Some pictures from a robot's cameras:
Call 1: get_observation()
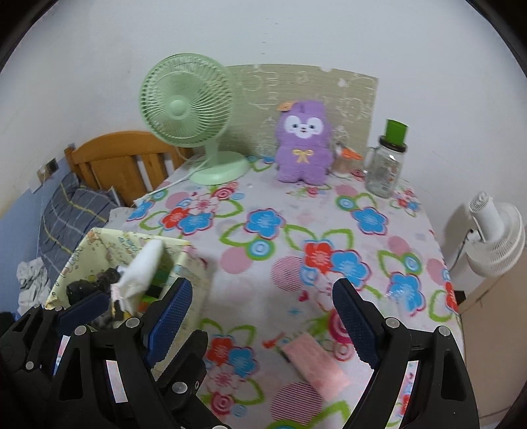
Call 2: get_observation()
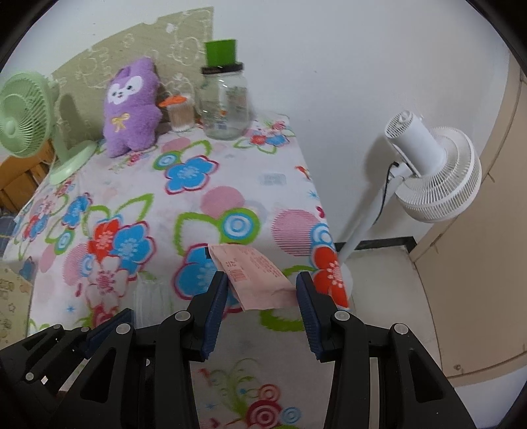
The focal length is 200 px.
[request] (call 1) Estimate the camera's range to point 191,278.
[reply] Maybe 226 mm.
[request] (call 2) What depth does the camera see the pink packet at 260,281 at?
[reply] 124 mm or so.
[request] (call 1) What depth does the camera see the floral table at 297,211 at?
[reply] The floral table at 297,211 sits about 414 mm away.
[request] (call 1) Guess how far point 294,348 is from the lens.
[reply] I'd say 217 mm.
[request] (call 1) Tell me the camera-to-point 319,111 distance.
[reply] The camera is 450 mm from point 319,111.
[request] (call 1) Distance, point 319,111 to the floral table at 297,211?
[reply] About 280 mm, straight-line.
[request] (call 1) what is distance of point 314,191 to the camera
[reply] Roughly 467 mm from the viewpoint.
